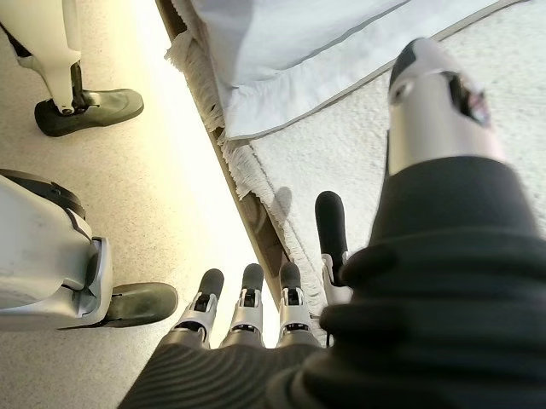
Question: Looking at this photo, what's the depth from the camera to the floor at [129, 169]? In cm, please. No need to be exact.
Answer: approximately 51 centimetres

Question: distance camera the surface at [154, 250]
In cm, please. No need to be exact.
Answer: approximately 48 centimetres

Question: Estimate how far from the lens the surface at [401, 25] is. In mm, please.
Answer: approximately 211 millimetres

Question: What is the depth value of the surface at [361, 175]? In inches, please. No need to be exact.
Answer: approximately 10 inches

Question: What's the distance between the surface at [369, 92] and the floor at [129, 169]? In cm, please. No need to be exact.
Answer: approximately 45 centimetres

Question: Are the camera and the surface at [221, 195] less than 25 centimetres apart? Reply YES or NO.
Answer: NO

